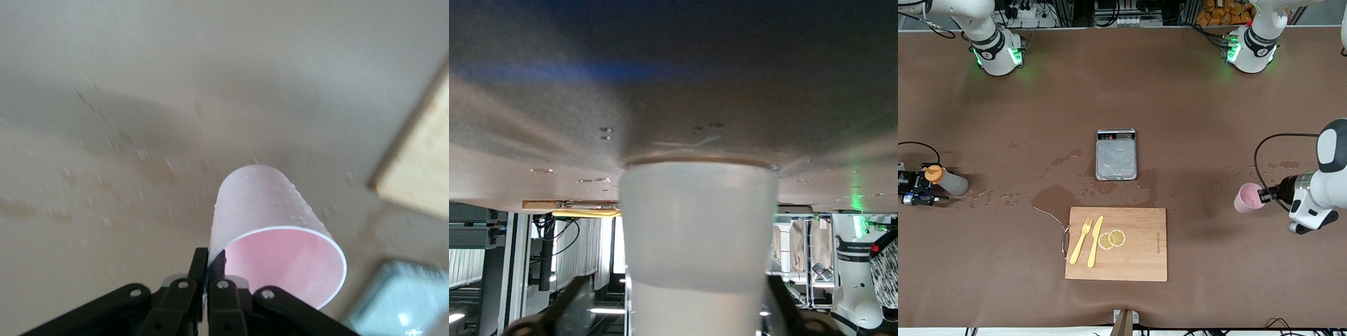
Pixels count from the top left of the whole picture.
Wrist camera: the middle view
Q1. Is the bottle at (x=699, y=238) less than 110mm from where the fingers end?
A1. Yes

